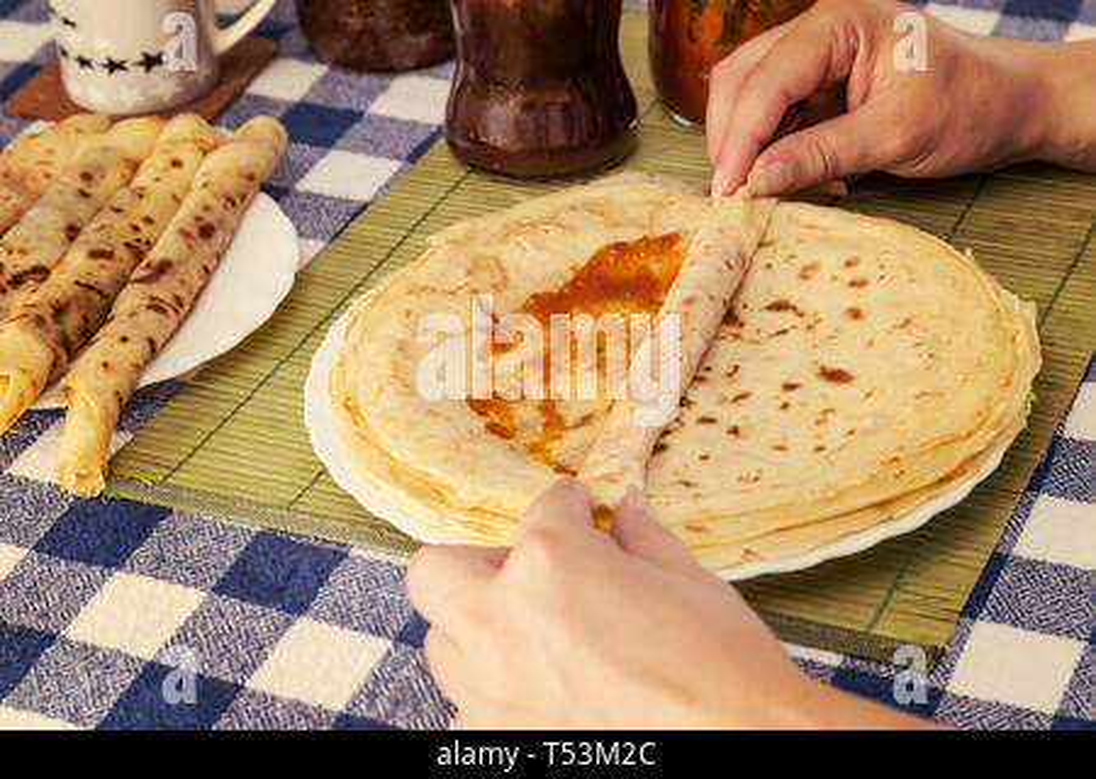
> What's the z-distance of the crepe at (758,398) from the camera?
Roughly 0.772 metres from the viewpoint.
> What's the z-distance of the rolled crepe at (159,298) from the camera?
Roughly 0.852 metres from the viewpoint.
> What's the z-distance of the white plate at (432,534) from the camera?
Roughly 0.729 metres from the viewpoint.
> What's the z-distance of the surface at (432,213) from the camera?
Roughly 0.947 metres from the viewpoint.
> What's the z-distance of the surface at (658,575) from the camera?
Roughly 0.647 metres from the viewpoint.
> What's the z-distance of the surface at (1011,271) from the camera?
Roughly 0.883 metres from the viewpoint.
